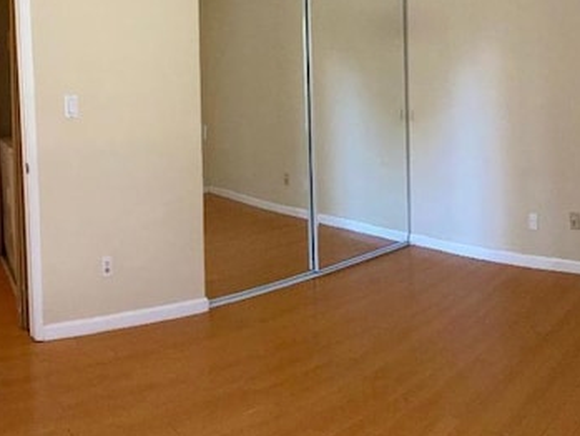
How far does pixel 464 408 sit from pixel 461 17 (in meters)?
3.40

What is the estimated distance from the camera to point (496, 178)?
211 inches

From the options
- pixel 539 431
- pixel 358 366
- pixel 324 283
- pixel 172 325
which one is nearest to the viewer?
pixel 539 431

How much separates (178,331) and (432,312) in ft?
4.86

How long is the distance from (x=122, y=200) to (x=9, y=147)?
1.72 m

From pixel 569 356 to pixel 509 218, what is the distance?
1980 millimetres

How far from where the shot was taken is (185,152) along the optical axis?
4.26 meters

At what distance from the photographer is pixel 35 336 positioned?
3979 millimetres

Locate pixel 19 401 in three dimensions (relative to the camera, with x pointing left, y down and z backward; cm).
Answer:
(116, 79, -324)

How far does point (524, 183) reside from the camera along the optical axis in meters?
5.20

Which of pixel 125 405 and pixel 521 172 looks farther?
pixel 521 172

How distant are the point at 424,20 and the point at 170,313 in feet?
10.1

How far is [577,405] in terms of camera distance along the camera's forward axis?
2.95 m

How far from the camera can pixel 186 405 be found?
3140mm

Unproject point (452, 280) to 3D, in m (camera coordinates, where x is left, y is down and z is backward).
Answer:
(-1.13, 0.43, -4.96)

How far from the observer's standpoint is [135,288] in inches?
165

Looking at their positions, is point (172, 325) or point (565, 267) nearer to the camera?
point (172, 325)

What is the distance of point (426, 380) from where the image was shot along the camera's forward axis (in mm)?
3291

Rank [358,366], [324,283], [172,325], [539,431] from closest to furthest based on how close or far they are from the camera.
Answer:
[539,431]
[358,366]
[172,325]
[324,283]

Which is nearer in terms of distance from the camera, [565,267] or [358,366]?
[358,366]

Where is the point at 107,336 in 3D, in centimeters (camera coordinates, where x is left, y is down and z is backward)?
(98, 64, -402)

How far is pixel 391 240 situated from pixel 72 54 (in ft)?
10.0

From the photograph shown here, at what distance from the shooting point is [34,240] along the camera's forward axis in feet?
12.7
